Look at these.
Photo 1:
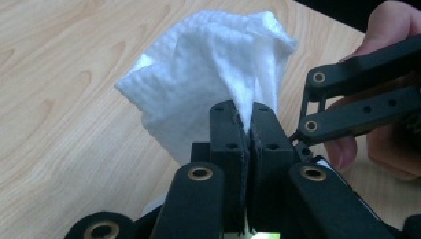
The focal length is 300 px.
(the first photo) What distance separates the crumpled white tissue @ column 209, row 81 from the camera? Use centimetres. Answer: 10.7
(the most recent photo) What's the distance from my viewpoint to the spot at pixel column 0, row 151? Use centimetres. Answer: 19.6
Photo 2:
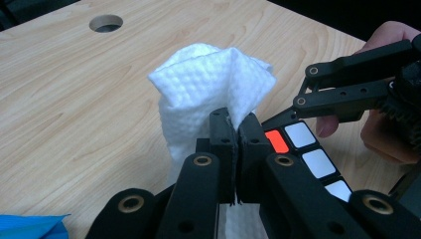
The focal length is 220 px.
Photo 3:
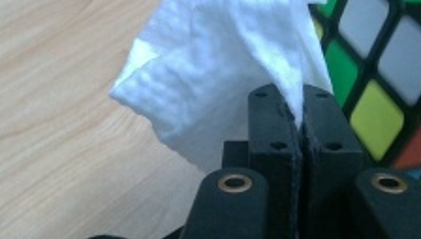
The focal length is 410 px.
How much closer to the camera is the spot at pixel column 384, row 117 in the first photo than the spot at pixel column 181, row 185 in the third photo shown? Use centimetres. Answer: 8.8
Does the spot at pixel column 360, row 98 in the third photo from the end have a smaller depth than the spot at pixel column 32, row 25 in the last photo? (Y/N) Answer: Y
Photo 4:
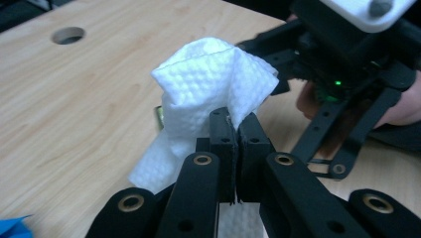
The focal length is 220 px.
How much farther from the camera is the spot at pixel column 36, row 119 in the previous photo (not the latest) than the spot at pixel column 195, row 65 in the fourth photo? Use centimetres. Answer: 13.1
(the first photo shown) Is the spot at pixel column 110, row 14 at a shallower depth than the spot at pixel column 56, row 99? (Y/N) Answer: N
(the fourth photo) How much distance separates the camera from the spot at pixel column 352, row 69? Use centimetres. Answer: 11.3
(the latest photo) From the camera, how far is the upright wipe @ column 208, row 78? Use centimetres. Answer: 9.9
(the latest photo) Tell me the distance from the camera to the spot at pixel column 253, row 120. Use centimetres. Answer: 9.4
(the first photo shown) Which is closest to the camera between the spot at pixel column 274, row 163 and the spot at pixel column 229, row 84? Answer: spot at pixel column 274, row 163
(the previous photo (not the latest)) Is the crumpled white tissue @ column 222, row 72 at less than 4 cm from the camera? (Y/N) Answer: N
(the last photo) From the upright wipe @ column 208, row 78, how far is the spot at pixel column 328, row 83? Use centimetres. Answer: 7.2
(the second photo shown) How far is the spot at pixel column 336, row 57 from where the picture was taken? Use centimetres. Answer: 32.4
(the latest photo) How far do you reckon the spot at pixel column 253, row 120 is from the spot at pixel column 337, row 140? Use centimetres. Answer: 7.0
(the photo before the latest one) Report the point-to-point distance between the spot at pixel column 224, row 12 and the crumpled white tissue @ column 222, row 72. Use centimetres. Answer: 1.7
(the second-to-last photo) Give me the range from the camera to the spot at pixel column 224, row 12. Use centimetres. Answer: 9.8
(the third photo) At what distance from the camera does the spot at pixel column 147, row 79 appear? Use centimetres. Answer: 11.8
